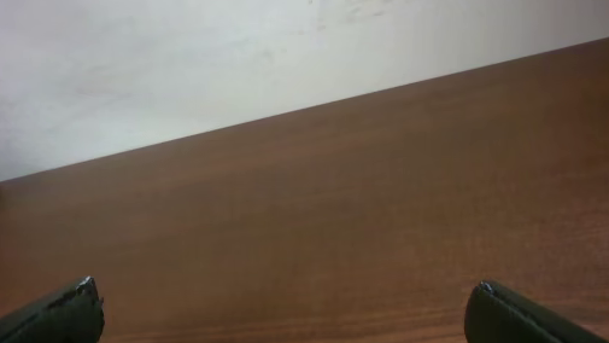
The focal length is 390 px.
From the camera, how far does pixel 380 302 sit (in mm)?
293

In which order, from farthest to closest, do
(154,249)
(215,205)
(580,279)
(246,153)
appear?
1. (246,153)
2. (215,205)
3. (154,249)
4. (580,279)

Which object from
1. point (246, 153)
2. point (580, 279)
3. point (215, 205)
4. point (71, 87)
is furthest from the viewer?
point (71, 87)

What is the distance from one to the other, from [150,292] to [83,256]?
13.0 centimetres

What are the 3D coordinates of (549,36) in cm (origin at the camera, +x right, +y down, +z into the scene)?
(34.6, -19.1, 56.0)

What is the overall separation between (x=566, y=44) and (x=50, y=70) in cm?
77.4

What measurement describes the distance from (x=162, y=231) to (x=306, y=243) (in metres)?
0.178

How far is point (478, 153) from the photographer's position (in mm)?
411

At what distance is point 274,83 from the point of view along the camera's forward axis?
59.9 centimetres

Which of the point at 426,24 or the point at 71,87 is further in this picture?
the point at 71,87

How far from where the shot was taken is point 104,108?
2.039 ft

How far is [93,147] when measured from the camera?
664 millimetres

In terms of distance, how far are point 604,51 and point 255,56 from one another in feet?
1.553

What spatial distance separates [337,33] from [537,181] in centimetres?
33.0

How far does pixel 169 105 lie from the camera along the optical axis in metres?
0.620

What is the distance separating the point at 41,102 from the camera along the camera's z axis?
0.616 metres

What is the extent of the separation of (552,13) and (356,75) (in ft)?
0.908

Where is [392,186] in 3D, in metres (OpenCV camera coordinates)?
(0.088, 0.015, 0.401)

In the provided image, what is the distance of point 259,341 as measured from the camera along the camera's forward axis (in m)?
0.289

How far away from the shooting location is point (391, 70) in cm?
58.8

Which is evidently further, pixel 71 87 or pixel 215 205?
pixel 71 87

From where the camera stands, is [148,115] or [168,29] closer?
[168,29]

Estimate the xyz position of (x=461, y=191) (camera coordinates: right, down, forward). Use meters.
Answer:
(0.144, 0.018, 0.370)
